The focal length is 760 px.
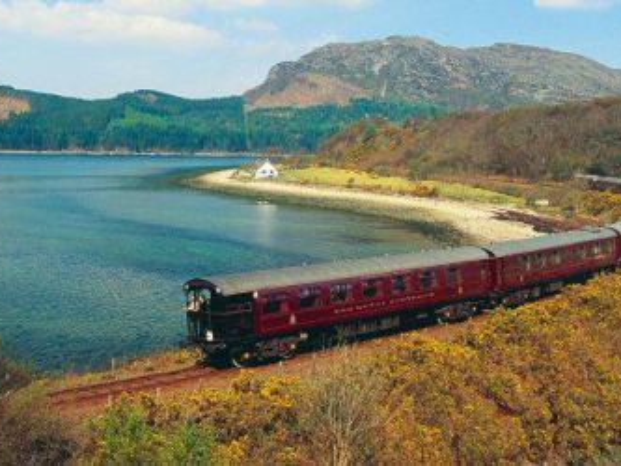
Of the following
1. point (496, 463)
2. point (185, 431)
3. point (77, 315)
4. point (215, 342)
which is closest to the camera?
point (185, 431)

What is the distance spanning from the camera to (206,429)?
17894 millimetres

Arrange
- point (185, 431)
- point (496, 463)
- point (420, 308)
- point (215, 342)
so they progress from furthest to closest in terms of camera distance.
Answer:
point (420, 308), point (215, 342), point (496, 463), point (185, 431)

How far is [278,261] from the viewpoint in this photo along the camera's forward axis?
62.4 meters

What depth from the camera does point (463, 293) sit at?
1366 inches

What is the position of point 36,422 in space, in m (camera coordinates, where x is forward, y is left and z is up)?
(17.29, 6.38, -4.41)

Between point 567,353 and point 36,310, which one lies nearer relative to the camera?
point 567,353

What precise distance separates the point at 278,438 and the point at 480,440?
5.91m

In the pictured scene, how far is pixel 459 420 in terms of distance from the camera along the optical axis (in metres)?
22.0

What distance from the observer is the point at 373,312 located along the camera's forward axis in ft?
101

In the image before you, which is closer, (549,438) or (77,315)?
(549,438)

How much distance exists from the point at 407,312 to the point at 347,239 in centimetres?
4493

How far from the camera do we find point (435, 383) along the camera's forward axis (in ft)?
76.5

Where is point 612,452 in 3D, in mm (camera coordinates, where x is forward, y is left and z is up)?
(23126, -8949, -6514)

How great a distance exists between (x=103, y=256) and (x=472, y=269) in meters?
37.8

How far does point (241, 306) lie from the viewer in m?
26.2

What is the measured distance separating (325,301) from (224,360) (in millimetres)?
4429

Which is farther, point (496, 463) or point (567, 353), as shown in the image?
point (567, 353)

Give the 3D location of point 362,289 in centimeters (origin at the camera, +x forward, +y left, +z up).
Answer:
(3006, -204, -225)

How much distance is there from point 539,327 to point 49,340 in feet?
77.8

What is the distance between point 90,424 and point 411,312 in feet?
54.4

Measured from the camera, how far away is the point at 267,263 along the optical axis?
201 ft

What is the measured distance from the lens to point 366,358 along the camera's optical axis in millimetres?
24914
